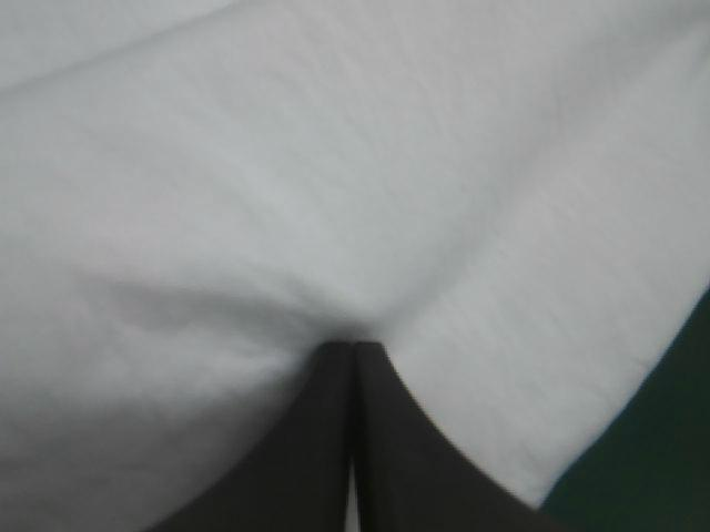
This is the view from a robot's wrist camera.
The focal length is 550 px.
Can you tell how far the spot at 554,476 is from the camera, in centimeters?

about 15.3 cm

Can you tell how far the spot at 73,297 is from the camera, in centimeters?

about 9.5 cm

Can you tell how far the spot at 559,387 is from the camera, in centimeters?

about 15.2 cm

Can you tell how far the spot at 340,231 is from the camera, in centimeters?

about 11.9 cm

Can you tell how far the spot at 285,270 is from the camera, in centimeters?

about 11.1 cm

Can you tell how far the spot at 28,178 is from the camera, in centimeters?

about 9.2 cm

